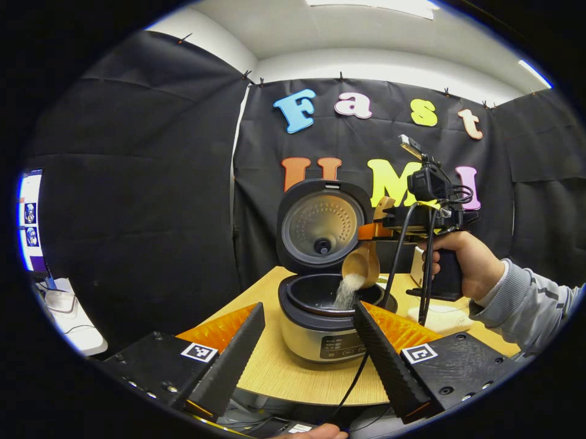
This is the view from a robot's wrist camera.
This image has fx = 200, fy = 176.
What's the range from the camera to pixel (439, 346)?
Answer:
Around 5.3 centimetres
Measure the straight-line distance from the open rice cooker at (322, 317) to pixel (251, 298).
Answer:
Around 36.0 centimetres
Report the depth value at the open rice cooker at (322, 317).
Answer:
Around 28.3 centimetres
Tell me how far into the scene pixel (231, 241) sits, measured from the camera.
Answer:
Around 106.1 centimetres
Estimate the camera's range to pixel (248, 164).
Answer:
Around 106.3 centimetres
Give me the depth of pixel (389, 180).
Answer:
Around 94.1 centimetres
